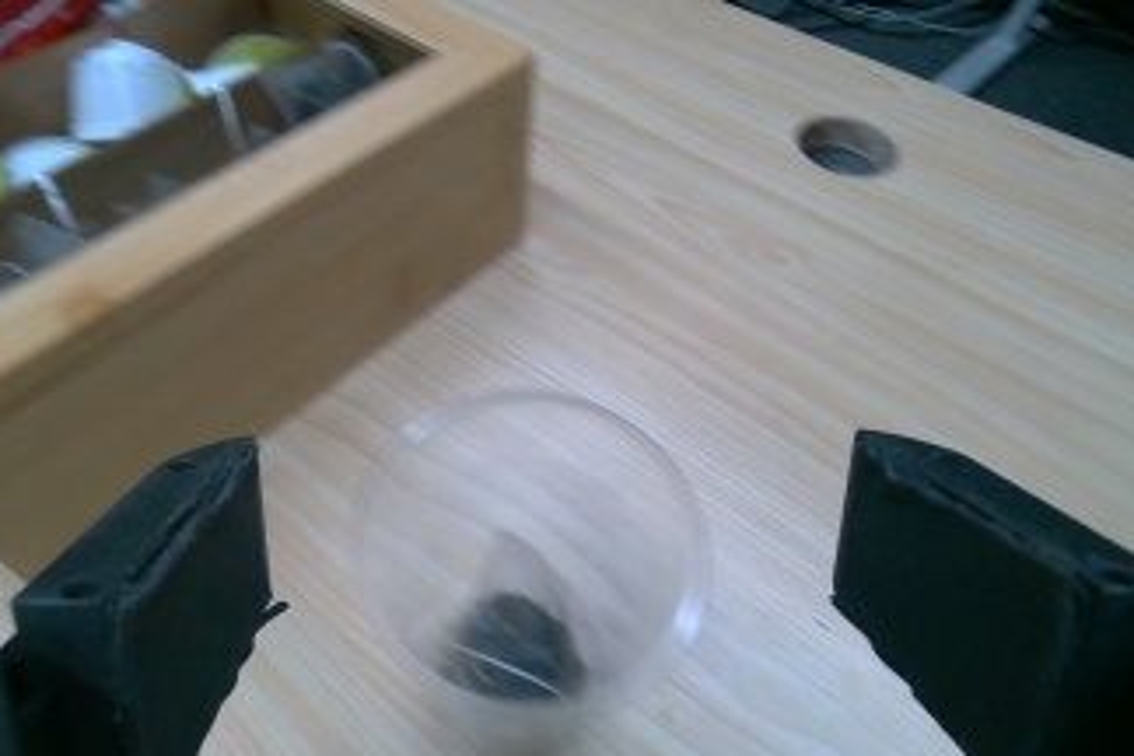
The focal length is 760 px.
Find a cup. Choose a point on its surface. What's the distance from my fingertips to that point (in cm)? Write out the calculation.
Where the fingertips would meet: at (549, 464), depth ≈ 11.2 cm
Cup: at (127, 82), depth ≈ 28.1 cm
Ahead = object depth - fingertip depth = 28.1 - 11.2 = 16.9 cm
Right of the fingertips ≈ -14.3 cm
Down from the fingertips ≈ -13.2 cm
Distance = √(ahead² + right² + down²) = √(16.9² + (-14.3)² + (-13.2)²) = 25.8 cm
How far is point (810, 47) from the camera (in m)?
0.433
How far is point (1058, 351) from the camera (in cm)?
30.4
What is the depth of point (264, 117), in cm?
28.6
